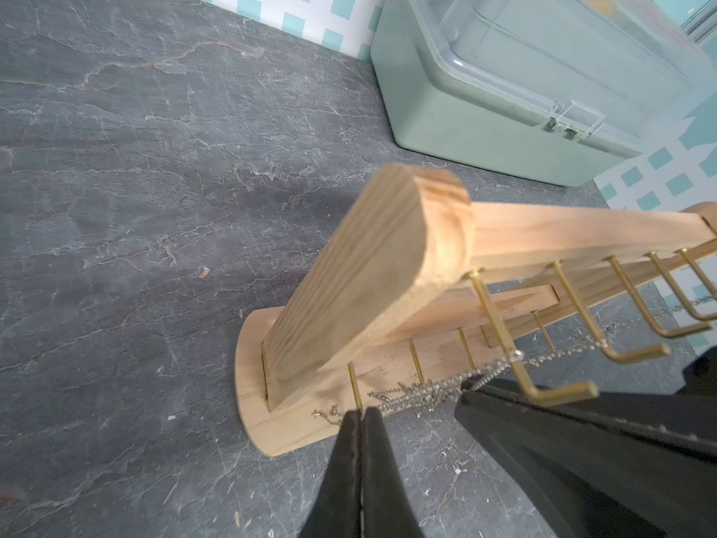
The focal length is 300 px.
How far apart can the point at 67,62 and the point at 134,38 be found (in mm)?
66

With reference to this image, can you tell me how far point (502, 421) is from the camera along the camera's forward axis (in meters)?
0.107

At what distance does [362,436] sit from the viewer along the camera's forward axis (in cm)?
8.2

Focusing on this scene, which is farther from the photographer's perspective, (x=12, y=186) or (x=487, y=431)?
(x=12, y=186)

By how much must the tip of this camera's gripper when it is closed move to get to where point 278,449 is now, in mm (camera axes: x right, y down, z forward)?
(-50, 55, 91)

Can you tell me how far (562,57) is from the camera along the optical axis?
32.1 centimetres

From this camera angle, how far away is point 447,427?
0.251 m

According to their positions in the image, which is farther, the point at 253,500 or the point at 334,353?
the point at 253,500

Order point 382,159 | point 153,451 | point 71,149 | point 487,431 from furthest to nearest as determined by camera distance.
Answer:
point 382,159 → point 71,149 → point 153,451 → point 487,431

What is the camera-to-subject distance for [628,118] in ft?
1.391

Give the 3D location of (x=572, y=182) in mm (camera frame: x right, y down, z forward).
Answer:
(376, -143, 523)

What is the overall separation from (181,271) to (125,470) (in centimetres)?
11.3

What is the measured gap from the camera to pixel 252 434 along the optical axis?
0.184 m

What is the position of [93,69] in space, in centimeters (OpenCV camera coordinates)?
(-22.7, -16.0, 25.4)

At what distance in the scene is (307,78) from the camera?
0.366m

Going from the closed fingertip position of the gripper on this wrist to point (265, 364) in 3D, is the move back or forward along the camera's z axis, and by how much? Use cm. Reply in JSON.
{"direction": "forward", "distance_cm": 9.7}

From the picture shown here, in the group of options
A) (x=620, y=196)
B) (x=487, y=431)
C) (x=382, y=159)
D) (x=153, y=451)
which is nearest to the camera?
(x=487, y=431)

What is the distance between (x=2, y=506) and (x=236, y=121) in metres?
0.287

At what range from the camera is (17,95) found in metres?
0.220

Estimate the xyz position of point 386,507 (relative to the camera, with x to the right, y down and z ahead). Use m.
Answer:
(0.006, 0.045, 0.062)

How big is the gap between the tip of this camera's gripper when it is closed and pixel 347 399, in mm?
128

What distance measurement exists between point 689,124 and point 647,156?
0.235 feet

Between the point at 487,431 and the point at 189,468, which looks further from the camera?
the point at 189,468

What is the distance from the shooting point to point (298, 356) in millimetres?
127

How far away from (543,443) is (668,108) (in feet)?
1.879

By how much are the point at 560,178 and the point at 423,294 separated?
1.866 feet

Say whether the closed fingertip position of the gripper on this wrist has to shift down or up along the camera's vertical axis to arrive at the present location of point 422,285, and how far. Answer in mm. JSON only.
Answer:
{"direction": "up", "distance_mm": 45}
